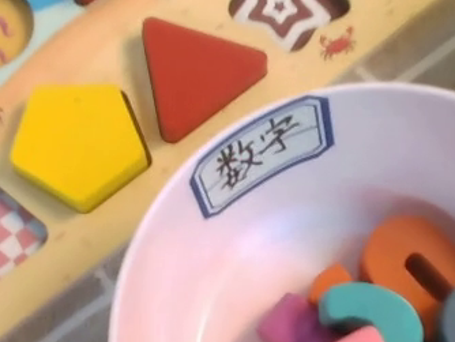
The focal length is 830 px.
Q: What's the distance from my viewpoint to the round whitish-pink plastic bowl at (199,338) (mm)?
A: 220 mm.
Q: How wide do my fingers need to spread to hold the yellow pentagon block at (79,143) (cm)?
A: 3.5 cm.
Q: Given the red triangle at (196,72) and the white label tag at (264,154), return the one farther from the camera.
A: The red triangle.
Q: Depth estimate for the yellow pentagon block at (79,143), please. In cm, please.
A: 22.6 cm.
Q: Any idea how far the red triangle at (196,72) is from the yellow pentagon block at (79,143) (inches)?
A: 1.6 in.
